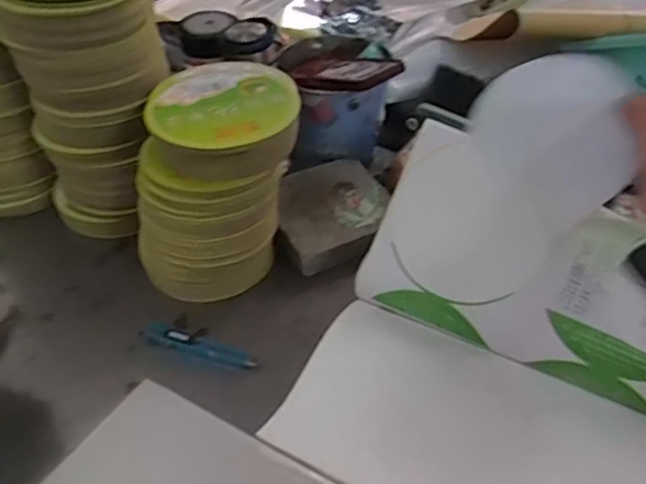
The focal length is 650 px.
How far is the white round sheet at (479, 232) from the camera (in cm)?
61.1
